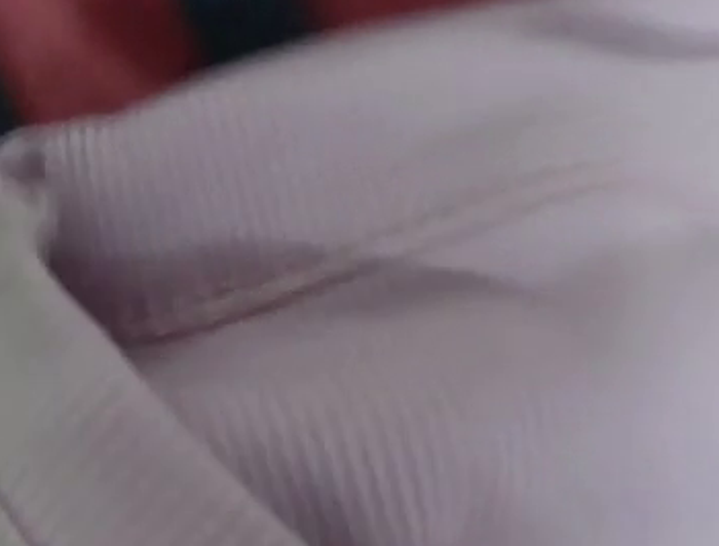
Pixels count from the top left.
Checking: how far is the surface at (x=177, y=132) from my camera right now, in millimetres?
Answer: 101 mm
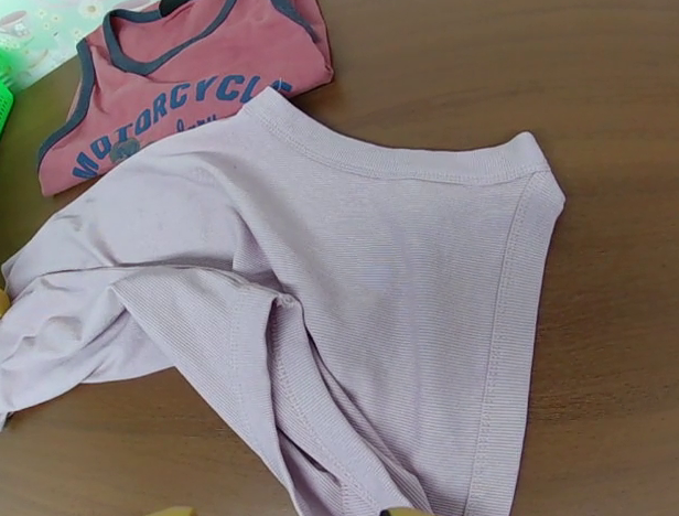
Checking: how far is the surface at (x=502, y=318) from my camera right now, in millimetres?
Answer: 245 mm
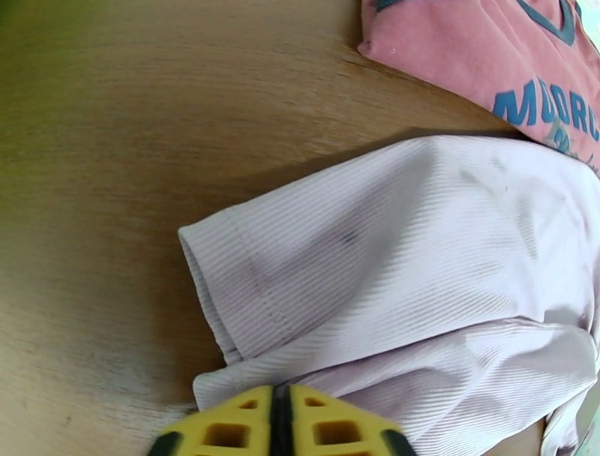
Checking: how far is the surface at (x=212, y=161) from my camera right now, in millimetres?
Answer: 97 mm
